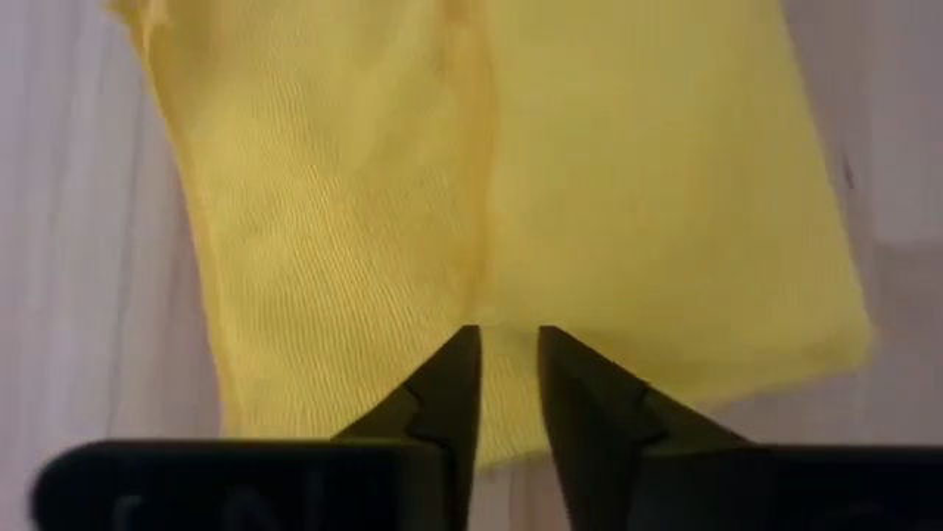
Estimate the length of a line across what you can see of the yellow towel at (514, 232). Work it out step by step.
Real size ~ 19.2 cm
Edge pixels: (195, 232), (842, 232)
Size in pixels = 842 - 195 = 647 px
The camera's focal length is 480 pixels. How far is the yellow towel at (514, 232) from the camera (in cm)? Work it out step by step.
Depth = focal length * real size / size in pixels = 480 * 19.2 / 647 = 14.2 cm
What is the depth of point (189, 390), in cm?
17.2
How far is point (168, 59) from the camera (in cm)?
15.2
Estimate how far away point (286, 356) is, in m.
0.142
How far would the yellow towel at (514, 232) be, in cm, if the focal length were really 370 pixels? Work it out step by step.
Depth = focal length * real size / size in pixels = 370 * 19.2 / 647 = 11.0 cm
